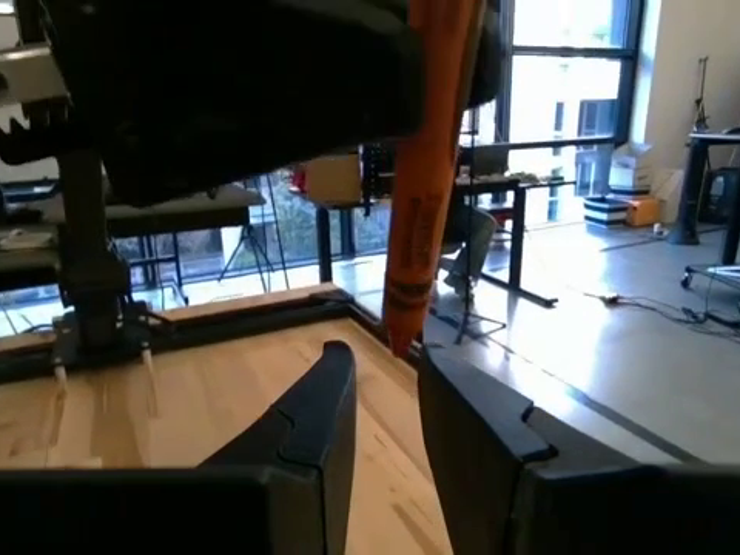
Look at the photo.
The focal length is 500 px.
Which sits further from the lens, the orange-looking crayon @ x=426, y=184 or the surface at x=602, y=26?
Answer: The surface at x=602, y=26
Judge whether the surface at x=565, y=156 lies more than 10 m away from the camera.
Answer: No
